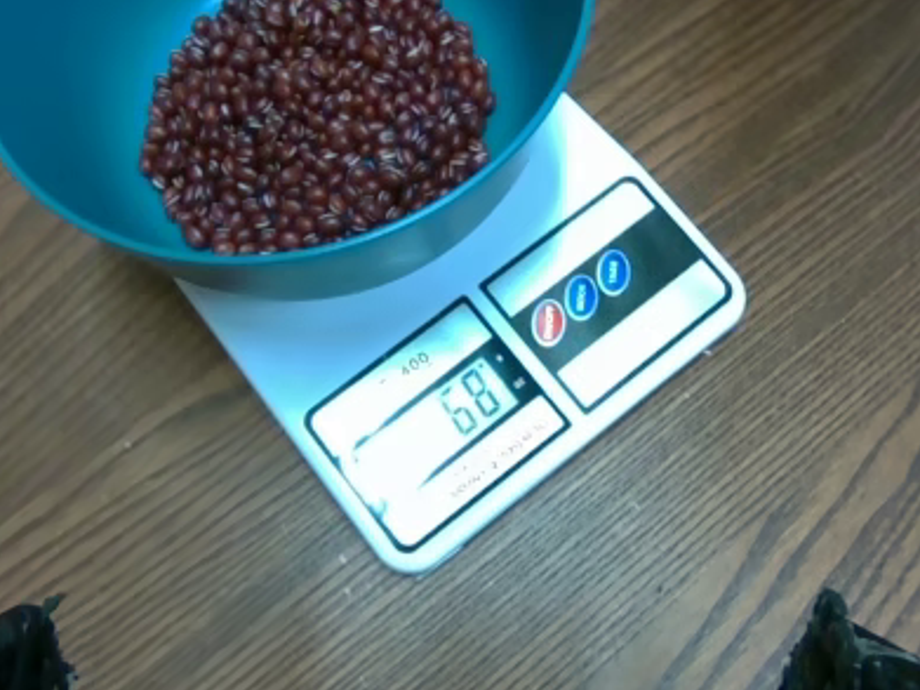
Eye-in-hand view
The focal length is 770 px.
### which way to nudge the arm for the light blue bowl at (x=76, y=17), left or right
left

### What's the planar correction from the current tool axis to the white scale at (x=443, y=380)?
0.1 inches right; 1.5 inches down

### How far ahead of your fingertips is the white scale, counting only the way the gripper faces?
~6.1 inches

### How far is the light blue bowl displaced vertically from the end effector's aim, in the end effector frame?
2.8 inches up

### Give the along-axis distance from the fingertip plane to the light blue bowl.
~7.5 inches

